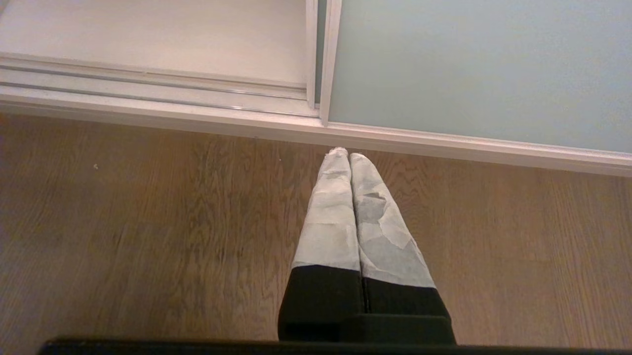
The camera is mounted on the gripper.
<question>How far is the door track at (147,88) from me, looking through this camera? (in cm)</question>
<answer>71.2 centimetres.</answer>
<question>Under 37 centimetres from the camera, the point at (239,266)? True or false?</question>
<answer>False.</answer>
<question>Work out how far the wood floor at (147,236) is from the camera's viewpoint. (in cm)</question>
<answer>68.2 centimetres.</answer>
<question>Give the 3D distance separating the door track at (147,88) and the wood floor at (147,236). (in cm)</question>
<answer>32.9 centimetres.</answer>
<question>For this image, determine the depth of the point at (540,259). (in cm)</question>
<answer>71.8 centimetres.</answer>
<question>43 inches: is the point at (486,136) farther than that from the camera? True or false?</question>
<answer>False.</answer>
